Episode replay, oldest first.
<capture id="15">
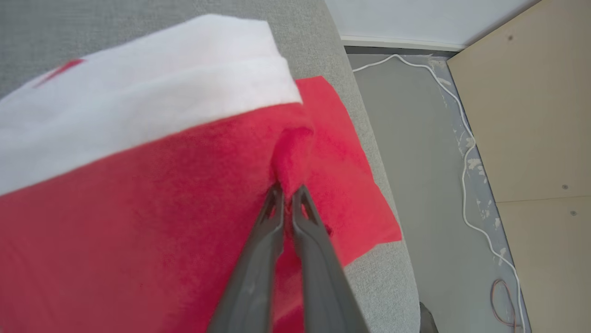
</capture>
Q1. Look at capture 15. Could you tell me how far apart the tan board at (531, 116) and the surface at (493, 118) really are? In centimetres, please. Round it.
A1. The real-world distance between the tan board at (531, 116) and the surface at (493, 118) is approximately 11 centimetres.

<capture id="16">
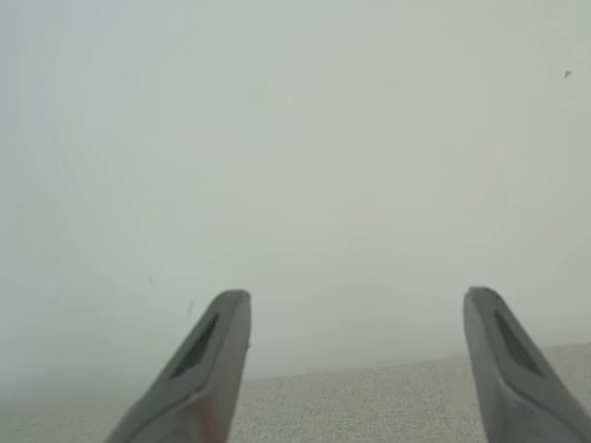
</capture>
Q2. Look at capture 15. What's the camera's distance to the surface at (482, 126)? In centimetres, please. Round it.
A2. Relative to the camera, the surface at (482, 126) sits at a depth of 77 centimetres.

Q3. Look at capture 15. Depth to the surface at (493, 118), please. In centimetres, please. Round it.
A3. The distance from the camera to the surface at (493, 118) is 73 centimetres.

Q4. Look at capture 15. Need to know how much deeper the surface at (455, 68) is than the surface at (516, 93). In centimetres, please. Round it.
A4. The distance from the camera to the surface at (455, 68) minus the distance to the surface at (516, 93) comes out to 18 centimetres.

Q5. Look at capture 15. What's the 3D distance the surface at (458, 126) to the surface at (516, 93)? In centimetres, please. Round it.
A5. The estimated distance from the surface at (516, 93) to the surface at (458, 126) is 18 centimetres.

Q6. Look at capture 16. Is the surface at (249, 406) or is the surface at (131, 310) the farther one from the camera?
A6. Of the surface at (249, 406) and the surface at (131, 310), the more remote from the camera is the surface at (131, 310).

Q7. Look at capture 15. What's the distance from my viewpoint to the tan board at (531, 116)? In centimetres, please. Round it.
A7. The tan board at (531, 116) appears at a camera distance of 63 centimetres.

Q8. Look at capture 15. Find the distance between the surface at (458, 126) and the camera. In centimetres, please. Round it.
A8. The surface at (458, 126) has a depth from the camera of 80 centimetres.

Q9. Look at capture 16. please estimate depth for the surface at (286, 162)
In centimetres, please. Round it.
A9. The picture puts the surface at (286, 162) at a depth of 49 centimetres.

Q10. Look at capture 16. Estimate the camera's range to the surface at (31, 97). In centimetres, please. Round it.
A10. The distance between the lens and the surface at (31, 97) is 49 centimetres.

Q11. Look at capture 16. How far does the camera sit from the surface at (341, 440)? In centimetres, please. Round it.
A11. The range from the camera to the surface at (341, 440) is 34 centimetres.

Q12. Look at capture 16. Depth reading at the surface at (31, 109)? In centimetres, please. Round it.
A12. Seen from the camera, the surface at (31, 109) lies at a depth of 49 centimetres.

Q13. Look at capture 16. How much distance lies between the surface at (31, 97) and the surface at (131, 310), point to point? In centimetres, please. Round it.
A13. Measured point to point, the surface at (31, 97) and the surface at (131, 310) are 22 centimetres apart.

